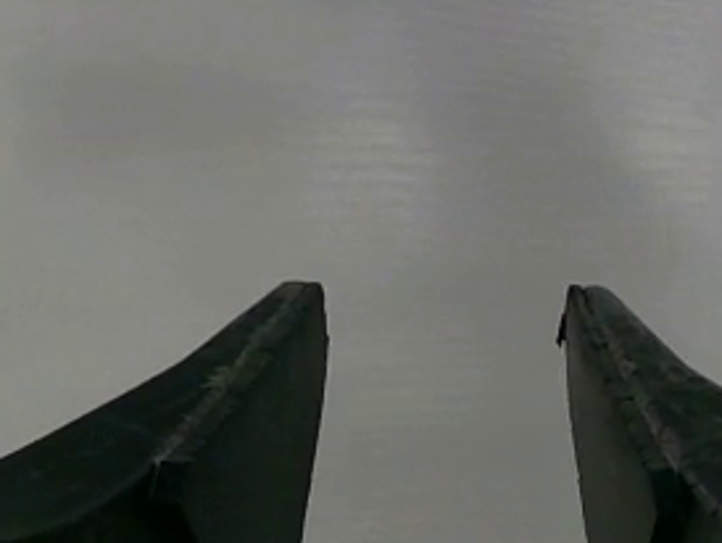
far object the surface at [391, 346] vs the surface at [56, 112]: The surface at [391, 346].
range to the surface at [277, 162]: 237 mm.
the surface at [209, 328] z-depth: 254 mm.
camera depth of the surface at [125, 233]: 238 mm.
the surface at [125, 233] to the surface at [43, 428] straight line: 54 mm.
the surface at [43, 428] depth from viewpoint: 258 mm.
camera-to-surface at [372, 51] distance: 229 mm.
